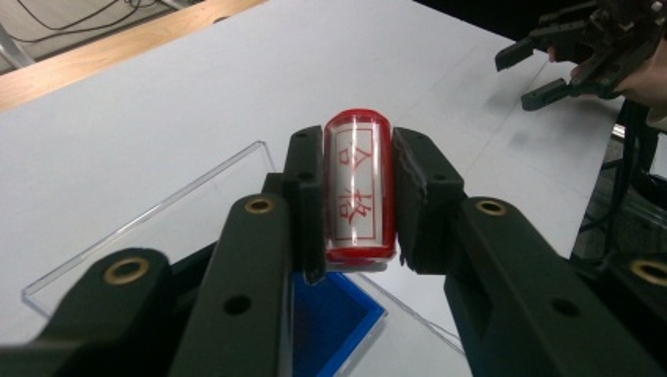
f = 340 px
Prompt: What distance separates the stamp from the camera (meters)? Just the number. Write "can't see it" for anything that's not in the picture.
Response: 0.104

